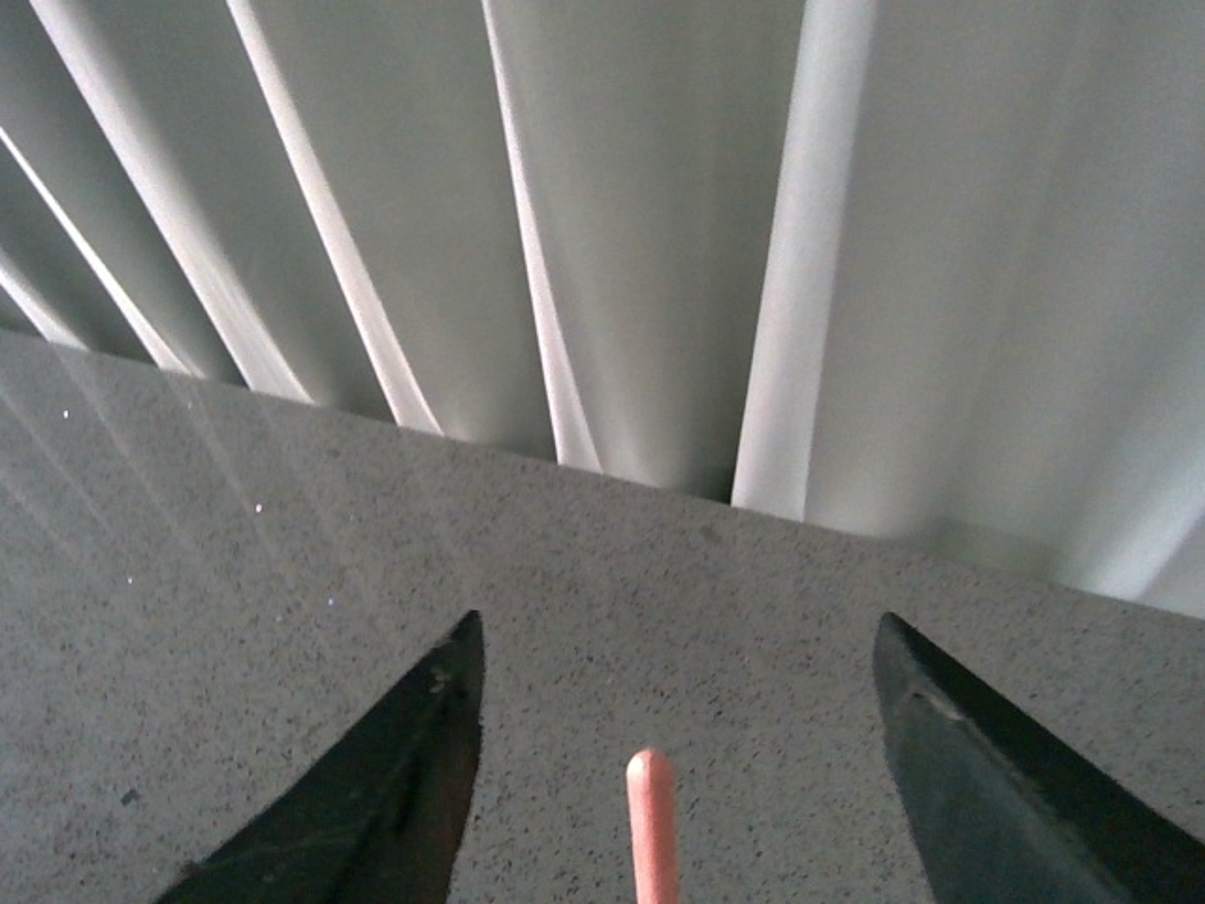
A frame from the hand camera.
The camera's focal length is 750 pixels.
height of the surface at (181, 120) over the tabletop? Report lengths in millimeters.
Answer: 216 millimetres.
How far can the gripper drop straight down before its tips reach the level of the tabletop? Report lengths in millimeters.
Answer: 259 millimetres.
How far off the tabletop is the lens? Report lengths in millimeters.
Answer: 346 millimetres.
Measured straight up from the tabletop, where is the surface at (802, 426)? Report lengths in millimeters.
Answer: 80 millimetres.
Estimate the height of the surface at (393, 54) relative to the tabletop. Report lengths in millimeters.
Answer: 250 millimetres.
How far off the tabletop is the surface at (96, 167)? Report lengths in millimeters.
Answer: 177 millimetres.
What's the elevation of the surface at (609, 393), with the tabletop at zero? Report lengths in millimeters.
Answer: 74 millimetres.
